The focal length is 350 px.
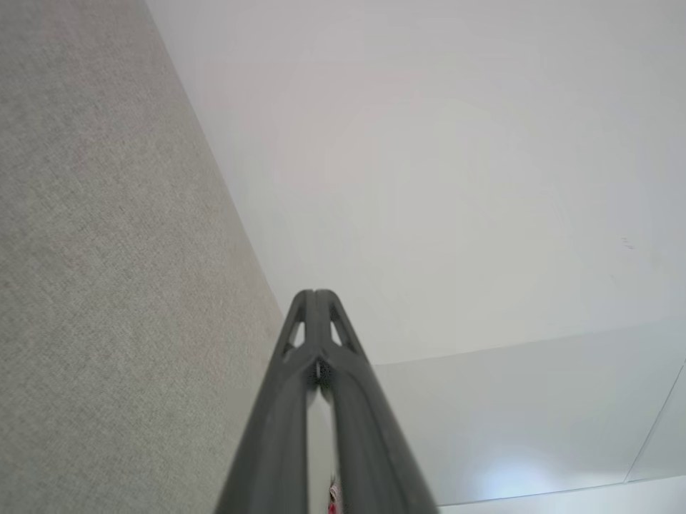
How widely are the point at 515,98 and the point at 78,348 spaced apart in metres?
0.518

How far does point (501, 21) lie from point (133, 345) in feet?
1.648

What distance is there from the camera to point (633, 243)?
1.900 ft

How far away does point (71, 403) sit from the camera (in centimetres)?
15.6

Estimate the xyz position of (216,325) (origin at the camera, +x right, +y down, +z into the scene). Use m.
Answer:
(-0.114, 0.061, 0.302)

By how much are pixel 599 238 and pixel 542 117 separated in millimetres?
238

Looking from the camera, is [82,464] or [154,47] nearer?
[82,464]

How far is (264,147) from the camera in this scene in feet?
1.693

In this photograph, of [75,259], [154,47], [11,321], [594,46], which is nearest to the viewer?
[11,321]

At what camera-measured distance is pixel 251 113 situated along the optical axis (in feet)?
1.601

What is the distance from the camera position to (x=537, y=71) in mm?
433

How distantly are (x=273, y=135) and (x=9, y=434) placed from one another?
1.497ft

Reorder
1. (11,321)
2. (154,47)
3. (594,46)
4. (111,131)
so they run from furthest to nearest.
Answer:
(594,46), (154,47), (111,131), (11,321)

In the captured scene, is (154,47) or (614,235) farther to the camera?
(614,235)

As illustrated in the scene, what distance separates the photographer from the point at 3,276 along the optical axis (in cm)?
13.3

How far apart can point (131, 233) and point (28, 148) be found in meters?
0.075

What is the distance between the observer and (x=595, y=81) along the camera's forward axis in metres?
0.439

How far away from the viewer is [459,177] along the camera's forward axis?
533mm

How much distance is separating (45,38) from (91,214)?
102 millimetres

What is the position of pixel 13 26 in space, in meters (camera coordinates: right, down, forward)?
(-0.168, -0.118, 0.153)

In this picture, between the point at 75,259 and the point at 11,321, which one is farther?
the point at 75,259

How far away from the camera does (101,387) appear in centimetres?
17.3

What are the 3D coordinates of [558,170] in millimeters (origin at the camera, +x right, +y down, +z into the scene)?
(301, -123, 506)
